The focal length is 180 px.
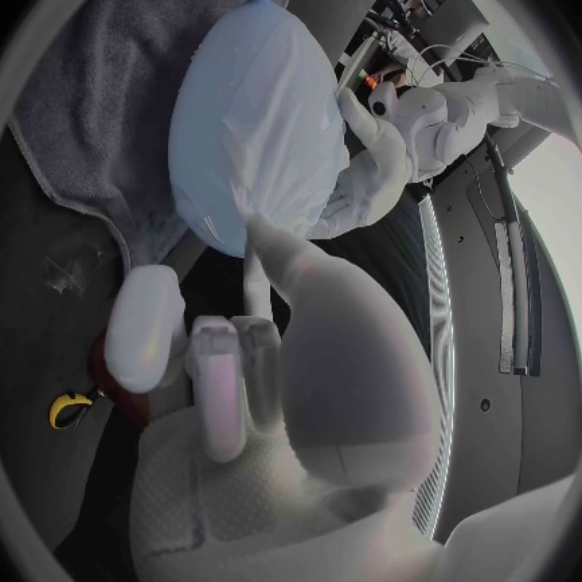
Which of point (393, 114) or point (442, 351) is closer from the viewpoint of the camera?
point (393, 114)

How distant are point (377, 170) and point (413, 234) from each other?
180.6cm

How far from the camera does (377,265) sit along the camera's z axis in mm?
1168

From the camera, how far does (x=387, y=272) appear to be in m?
1.204

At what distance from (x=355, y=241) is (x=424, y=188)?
64.73 inches

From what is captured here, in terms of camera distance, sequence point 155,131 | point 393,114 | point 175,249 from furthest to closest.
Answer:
point 175,249
point 393,114
point 155,131

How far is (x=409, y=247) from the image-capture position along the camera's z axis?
1451 mm

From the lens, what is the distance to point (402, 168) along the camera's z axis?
0.195m

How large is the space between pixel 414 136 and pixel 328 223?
17.0cm

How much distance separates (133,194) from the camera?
12.7cm

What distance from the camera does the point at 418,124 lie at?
0.175m

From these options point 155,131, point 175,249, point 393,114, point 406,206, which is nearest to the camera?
point 155,131

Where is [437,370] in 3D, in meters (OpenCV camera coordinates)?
(1.113, 0.467, 1.061)

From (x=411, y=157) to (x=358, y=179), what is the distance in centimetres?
8.9

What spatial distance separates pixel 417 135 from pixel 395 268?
124.1 cm

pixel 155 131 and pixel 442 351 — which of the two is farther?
pixel 442 351

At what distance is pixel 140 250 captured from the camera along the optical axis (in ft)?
0.570

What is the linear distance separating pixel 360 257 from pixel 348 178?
0.963 metres

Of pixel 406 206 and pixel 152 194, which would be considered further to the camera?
pixel 406 206

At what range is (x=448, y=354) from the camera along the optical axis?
106.1 cm

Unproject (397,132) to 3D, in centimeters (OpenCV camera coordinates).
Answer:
(13.3, -16.0, 17.4)

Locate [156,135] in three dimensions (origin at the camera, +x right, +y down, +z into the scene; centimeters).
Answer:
(-12.4, -11.8, 11.8)

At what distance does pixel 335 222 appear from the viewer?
0.222 m
